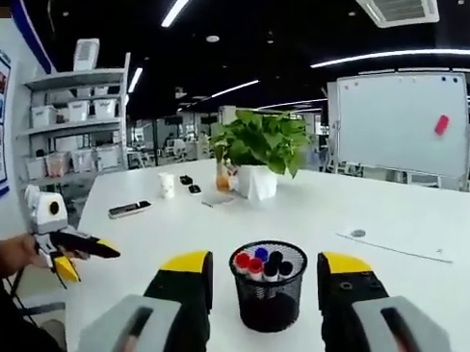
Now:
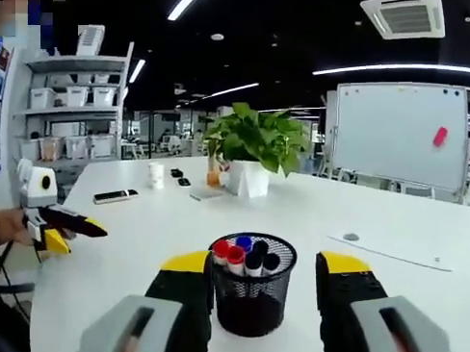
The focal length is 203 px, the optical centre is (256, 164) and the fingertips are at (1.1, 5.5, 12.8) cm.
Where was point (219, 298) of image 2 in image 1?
[240, 300]
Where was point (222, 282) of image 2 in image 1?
[244, 287]
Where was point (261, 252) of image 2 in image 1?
[277, 260]
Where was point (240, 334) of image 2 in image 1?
[260, 330]
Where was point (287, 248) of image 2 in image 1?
[298, 253]
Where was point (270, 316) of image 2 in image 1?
[286, 313]
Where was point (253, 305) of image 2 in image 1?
[271, 304]
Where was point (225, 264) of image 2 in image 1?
[247, 273]
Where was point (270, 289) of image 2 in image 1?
[285, 290]
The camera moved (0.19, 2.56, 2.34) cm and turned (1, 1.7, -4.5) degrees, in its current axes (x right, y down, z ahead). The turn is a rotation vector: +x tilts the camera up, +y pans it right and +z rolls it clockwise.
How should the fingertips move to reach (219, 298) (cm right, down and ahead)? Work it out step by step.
In image 1: (240, 300)
Lens distortion: too large to triangulate
Estimated depth ≈ 17.4 cm
Right of the camera ≈ -3.9 cm
Down from the camera ≈ 13.9 cm
From the fingertips = (right, down, depth) - fingertips = (-3.9, 13.9, 17.4) - (1.1, 5.5, 12.8) = (-5.0, 8.4, 4.6) cm
Between the fingers? no
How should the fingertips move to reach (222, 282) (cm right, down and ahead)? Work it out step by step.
In image 1: (244, 287)
Lens distortion: too large to triangulate
Estimated depth ≈ 16.2 cm
Right of the camera ≈ -3.1 cm
Down from the camera ≈ 10.9 cm
From the fingertips = (right, down, depth) - fingertips = (-3.1, 10.9, 16.2) - (1.1, 5.5, 12.8) = (-4.2, 5.4, 3.4) cm
Between the fingers? no
